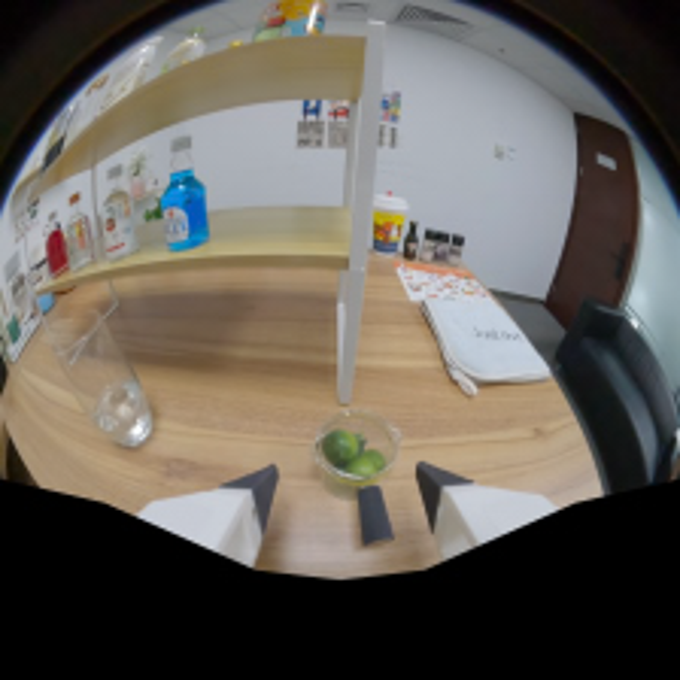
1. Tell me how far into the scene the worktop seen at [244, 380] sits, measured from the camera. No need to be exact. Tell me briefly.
From the lens, the worktop seen at [244, 380] is about 29 cm away.
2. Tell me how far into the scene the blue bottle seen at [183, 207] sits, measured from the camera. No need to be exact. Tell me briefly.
From the lens, the blue bottle seen at [183, 207] is about 16 cm away.
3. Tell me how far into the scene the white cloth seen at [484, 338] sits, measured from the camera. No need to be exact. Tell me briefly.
From the lens, the white cloth seen at [484, 338] is about 35 cm away.
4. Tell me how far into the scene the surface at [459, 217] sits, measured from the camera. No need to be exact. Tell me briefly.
From the lens, the surface at [459, 217] is about 180 cm away.
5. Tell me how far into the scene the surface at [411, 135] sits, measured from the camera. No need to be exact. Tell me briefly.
From the lens, the surface at [411, 135] is about 141 cm away.
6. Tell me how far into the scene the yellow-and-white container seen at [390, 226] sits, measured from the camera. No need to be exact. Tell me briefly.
From the lens, the yellow-and-white container seen at [390, 226] is about 56 cm away.
